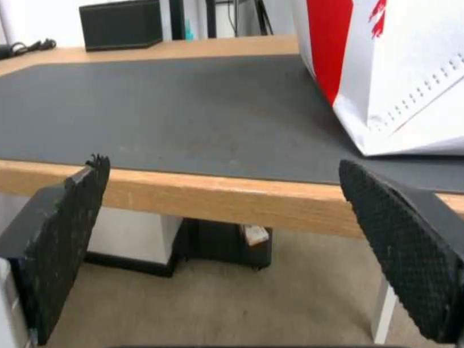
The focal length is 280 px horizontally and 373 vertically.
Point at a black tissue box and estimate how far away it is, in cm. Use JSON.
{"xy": [125, 24], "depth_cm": 77.3}
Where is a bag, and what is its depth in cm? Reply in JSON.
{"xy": [385, 28], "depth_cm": 20.3}
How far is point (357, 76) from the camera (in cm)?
22.5
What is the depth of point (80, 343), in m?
1.066
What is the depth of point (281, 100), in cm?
36.3
